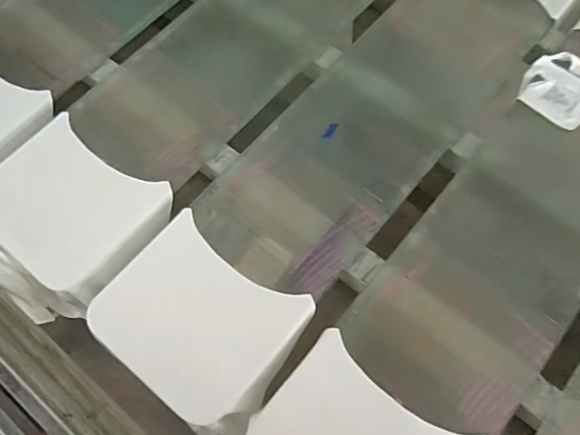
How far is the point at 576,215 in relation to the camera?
0.566 metres

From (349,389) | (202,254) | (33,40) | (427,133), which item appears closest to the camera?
(349,389)

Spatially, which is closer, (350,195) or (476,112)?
(350,195)

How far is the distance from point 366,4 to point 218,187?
36.6 cm

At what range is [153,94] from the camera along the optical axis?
25.62 inches

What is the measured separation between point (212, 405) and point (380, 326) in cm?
20.0

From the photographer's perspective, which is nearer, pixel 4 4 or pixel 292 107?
pixel 292 107

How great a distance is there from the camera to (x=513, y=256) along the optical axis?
546 mm

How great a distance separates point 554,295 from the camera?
52.8cm

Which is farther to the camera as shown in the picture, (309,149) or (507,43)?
(507,43)

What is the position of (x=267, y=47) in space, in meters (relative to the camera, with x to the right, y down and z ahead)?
(-0.032, -0.235, 0.679)

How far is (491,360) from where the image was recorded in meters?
0.489

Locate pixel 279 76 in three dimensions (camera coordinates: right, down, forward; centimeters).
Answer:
(-1.4, -19.2, 66.9)

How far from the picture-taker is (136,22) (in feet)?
2.386

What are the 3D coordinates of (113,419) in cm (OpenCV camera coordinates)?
(-18.4, 21.1, 47.4)

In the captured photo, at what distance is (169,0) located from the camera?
29.54 inches

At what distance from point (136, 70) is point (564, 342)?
635mm

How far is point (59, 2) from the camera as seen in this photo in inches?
28.66

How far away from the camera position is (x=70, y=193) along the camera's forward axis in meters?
0.585

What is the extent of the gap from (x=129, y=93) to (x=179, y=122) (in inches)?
3.30

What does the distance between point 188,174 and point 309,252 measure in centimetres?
19.1

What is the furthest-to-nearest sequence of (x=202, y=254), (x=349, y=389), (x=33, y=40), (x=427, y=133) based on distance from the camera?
1. (x=33, y=40)
2. (x=427, y=133)
3. (x=202, y=254)
4. (x=349, y=389)

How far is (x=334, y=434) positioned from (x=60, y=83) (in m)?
0.585
